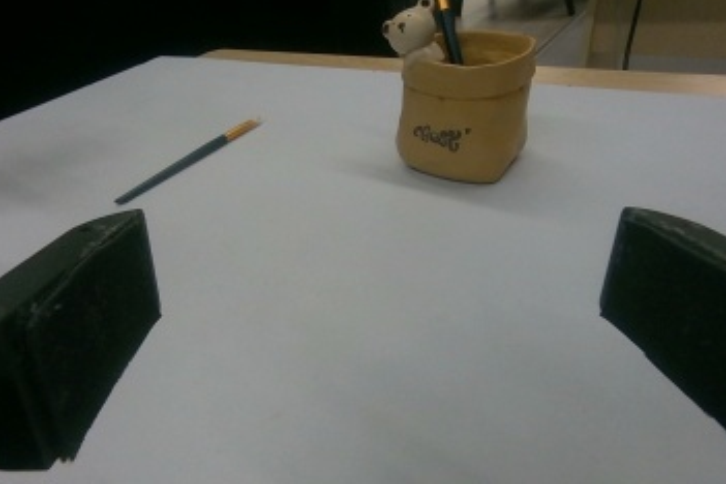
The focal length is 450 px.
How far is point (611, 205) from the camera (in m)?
0.246
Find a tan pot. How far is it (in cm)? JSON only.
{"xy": [462, 135], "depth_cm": 27.0}
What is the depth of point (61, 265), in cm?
6.6
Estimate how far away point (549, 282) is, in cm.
21.0
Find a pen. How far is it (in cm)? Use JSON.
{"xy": [249, 125], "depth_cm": 41.6}
